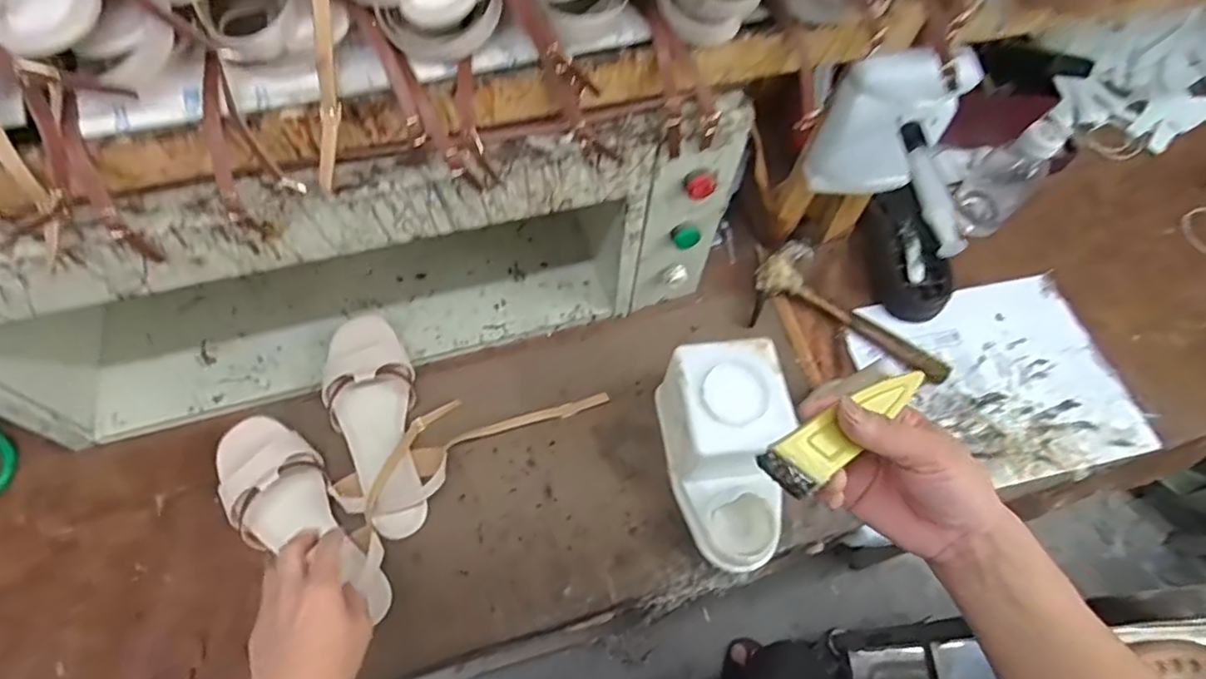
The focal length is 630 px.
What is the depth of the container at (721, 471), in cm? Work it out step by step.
Edges: (712, 341), (756, 569)
Physical span parallel to the image plane: about 22.3 cm
Apparent span = sqrt((756 - 712)^2 + (569 - 341)^2) = 232 px
Depth = focal length * physical span / apparent span = 630 * 22.3 / 232 = 60.6 cm
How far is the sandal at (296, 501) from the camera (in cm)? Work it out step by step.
Edges: (260, 415), (374, 625)
Physical span parallel to the image plane: about 22.5 cm
Apparent span = sqrt((374 - 260)^2 + (625 - 415)^2) = 239 px
Depth = focal length * physical span / apparent span = 630 * 22.5 / 239 = 59.3 cm
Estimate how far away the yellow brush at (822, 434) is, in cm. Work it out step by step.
Edges: (776, 482), (920, 371)
Physical span parallel to the image plane: about 10.7 cm
Apparent span = sqrt((920 - 776)^2 + (482 - 371)^2) = 182 px
Depth = focal length * physical span / apparent span = 630 * 10.7 / 182 = 37.0 cm
